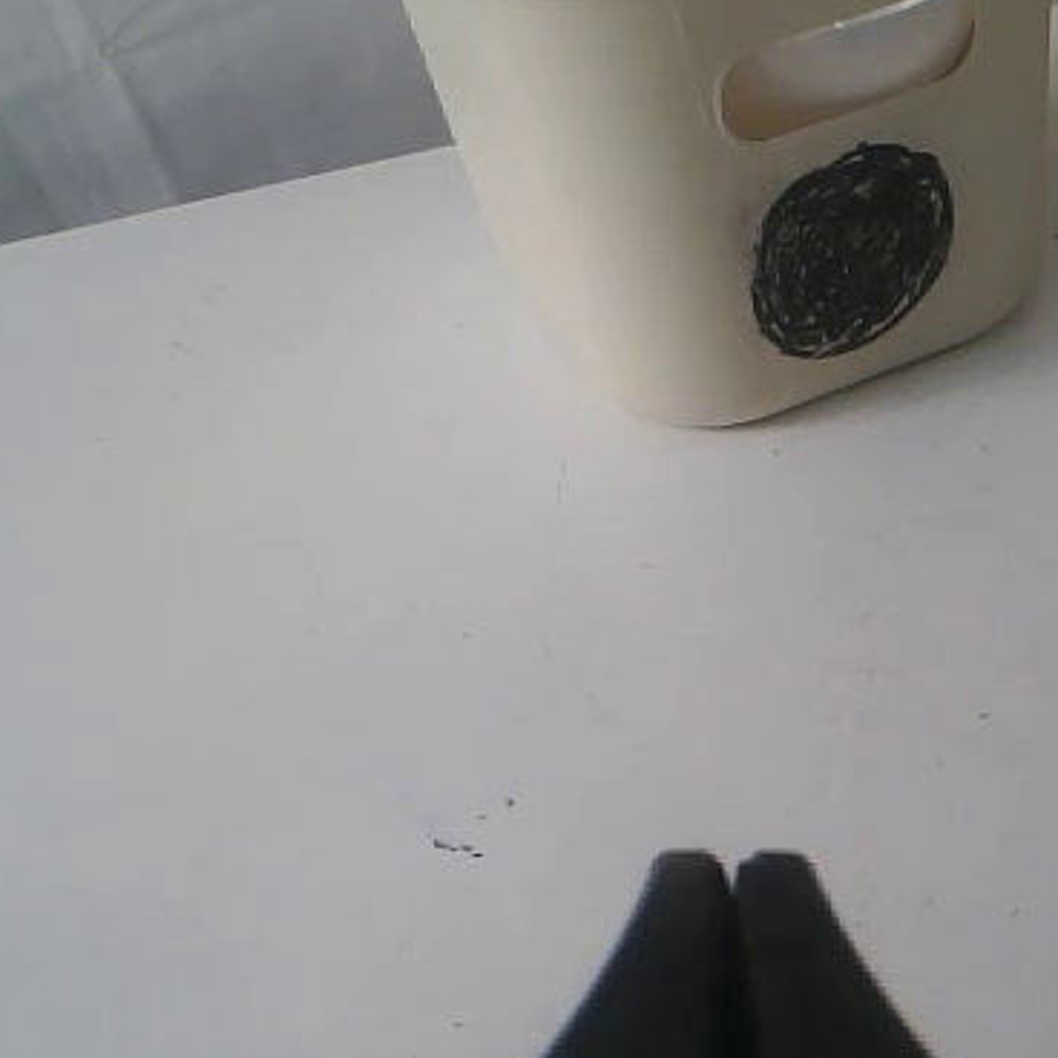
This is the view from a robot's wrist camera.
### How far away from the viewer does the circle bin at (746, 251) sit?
I'd estimate 16 inches.

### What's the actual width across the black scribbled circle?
Looks like 3 inches.

